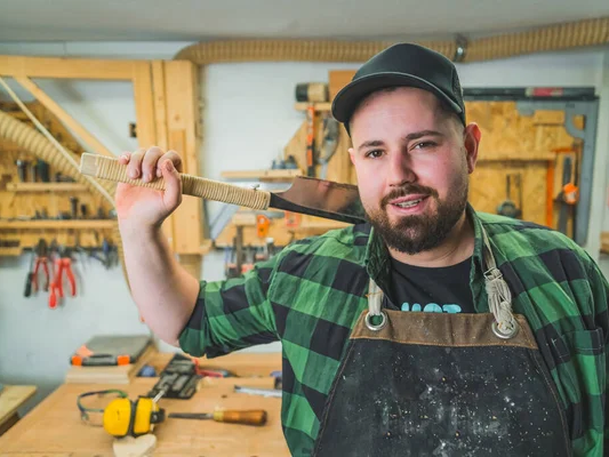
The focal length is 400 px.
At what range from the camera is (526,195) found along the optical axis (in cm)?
227

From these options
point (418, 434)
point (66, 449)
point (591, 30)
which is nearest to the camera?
point (418, 434)

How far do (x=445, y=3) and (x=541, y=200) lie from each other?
1.24m

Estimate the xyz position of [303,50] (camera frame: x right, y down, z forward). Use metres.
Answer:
(-0.01, -0.93, 2.11)

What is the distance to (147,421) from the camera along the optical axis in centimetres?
156

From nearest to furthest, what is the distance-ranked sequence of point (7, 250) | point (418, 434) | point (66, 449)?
1. point (418, 434)
2. point (66, 449)
3. point (7, 250)

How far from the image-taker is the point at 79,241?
2377 mm

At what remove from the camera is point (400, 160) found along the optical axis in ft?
2.89

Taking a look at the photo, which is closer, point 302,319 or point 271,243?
point 302,319

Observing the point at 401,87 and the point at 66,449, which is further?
the point at 66,449

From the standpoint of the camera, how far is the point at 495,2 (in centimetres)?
170

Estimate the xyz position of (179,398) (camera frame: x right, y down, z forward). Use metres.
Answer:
(-0.56, 0.77, 1.83)

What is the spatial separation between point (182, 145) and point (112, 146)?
1.64ft

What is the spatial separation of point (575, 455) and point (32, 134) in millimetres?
2504

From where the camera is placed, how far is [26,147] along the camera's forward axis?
6.85 feet

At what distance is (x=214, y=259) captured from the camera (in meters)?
2.46

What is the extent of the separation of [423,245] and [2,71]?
230 cm

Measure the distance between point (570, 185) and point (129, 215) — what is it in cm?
224

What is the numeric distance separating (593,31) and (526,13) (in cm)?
38

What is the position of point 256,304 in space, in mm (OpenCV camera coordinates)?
(-128, 204, 1080)

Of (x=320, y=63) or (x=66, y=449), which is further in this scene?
(x=320, y=63)

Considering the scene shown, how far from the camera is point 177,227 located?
2276 mm

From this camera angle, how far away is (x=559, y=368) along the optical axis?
0.84 m
